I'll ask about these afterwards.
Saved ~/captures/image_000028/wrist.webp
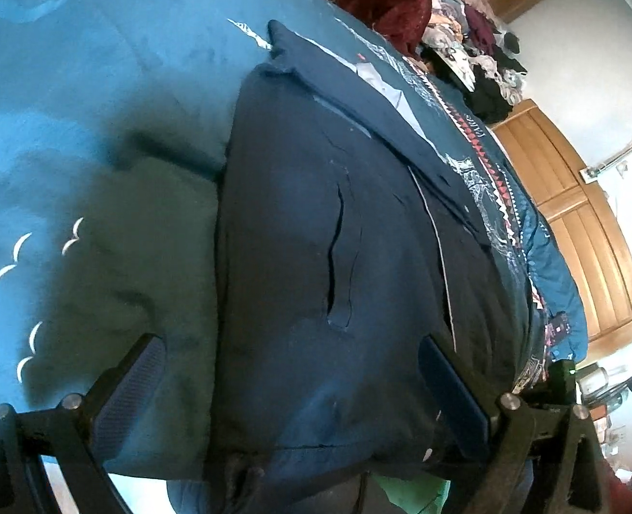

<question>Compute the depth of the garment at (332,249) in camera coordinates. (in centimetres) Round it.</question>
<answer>The z-distance from the camera to the garment at (332,249) is 17cm.</answer>
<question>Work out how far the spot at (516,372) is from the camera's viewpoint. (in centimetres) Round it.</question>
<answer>Seen from the camera, the spot at (516,372) lies at a depth of 37cm.</answer>
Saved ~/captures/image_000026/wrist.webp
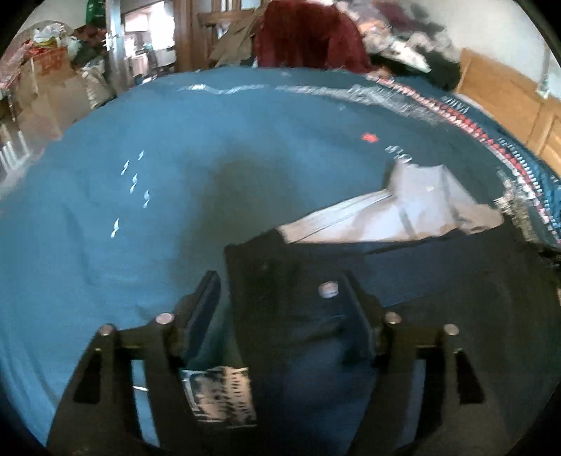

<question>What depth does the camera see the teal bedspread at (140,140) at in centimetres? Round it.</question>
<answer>The teal bedspread at (140,140) sits 26cm from the camera.</answer>
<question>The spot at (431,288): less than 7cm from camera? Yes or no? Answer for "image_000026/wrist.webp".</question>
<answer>No</answer>
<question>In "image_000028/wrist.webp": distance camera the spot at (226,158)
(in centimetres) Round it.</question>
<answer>The depth of the spot at (226,158) is 15cm.</answer>
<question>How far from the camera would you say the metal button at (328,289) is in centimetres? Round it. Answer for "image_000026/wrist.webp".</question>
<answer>The scene depth at the metal button at (328,289) is 14cm.</answer>
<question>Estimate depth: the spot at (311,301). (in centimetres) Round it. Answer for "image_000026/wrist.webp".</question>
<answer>The scene depth at the spot at (311,301) is 14cm.</answer>
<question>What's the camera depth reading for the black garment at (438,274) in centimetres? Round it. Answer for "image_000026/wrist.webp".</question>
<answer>The distance between the camera and the black garment at (438,274) comes out to 15cm.</answer>
